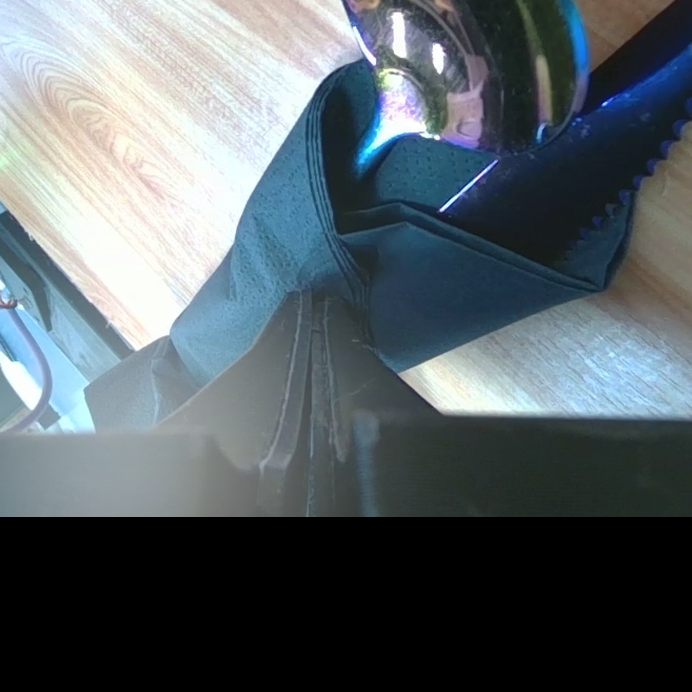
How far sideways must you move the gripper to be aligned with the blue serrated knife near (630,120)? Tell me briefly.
Measured left/right from the fingertips, the blue serrated knife near (630,120) sits 37 millimeters right.
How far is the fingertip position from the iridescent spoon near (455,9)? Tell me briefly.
The Euclidean distance from the gripper fingertips to the iridescent spoon near (455,9) is 83 millimeters.
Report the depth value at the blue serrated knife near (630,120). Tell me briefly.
The blue serrated knife near (630,120) appears at a camera distance of 78 millimeters.
